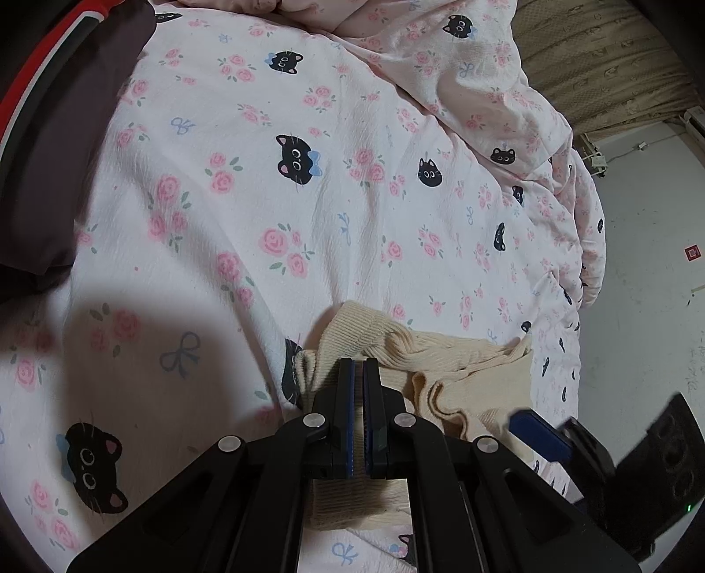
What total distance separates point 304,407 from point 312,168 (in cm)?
12.9

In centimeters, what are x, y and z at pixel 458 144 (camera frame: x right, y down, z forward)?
(10.8, -15.8, 23.2)

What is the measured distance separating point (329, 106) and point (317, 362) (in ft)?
0.610

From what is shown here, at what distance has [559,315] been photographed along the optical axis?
363 mm

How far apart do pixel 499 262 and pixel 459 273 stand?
0.096 m

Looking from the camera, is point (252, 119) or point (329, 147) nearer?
point (252, 119)

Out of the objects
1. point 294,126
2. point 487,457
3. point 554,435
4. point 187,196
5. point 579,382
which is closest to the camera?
point 487,457

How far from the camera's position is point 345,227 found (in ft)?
0.492

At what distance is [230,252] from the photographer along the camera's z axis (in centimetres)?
9.6

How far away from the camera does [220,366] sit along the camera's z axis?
9.4 centimetres

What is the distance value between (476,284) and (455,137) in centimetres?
15.6

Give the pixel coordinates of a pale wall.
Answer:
(643, 265)

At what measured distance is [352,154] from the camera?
16.9cm

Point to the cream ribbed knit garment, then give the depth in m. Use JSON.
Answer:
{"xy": [441, 366], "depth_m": 0.149}

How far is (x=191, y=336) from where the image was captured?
8.9 cm

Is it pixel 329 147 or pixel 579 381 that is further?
pixel 579 381

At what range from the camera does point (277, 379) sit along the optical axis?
0.342 ft

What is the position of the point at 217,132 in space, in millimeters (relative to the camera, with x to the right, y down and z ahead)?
(-74, -91, 114)

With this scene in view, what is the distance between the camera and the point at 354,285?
14.6 cm
